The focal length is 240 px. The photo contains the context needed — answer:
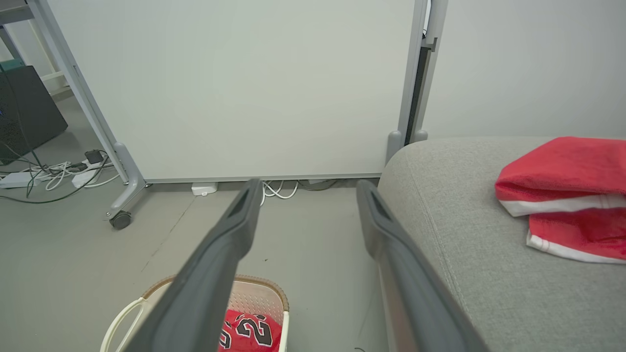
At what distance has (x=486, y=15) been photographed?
1.815ft

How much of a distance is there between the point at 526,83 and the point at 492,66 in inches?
4.74

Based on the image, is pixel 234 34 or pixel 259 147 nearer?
pixel 234 34

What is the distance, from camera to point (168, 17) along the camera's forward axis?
0.597 metres

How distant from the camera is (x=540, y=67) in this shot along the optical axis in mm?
607

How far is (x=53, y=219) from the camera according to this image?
873mm

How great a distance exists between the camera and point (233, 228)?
0.258 feet

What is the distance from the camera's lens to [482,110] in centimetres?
69.3

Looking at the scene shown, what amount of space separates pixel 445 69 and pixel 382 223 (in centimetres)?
72.0

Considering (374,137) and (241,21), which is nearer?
(241,21)

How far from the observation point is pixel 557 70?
60.6 centimetres

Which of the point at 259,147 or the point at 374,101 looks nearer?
the point at 374,101

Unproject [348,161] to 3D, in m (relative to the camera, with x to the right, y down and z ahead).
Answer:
(0.132, -0.046, 0.825)

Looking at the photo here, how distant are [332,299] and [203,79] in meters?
0.692

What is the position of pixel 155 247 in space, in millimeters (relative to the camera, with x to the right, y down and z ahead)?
(-485, 229, 738)

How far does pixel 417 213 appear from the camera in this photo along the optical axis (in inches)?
13.48

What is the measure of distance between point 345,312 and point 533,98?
0.790 metres

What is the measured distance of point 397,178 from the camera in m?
0.435

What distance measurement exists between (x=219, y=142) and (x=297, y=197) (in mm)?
332

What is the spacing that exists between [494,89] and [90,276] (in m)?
1.278

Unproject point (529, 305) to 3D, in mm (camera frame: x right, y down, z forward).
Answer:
(196, 117, 200)
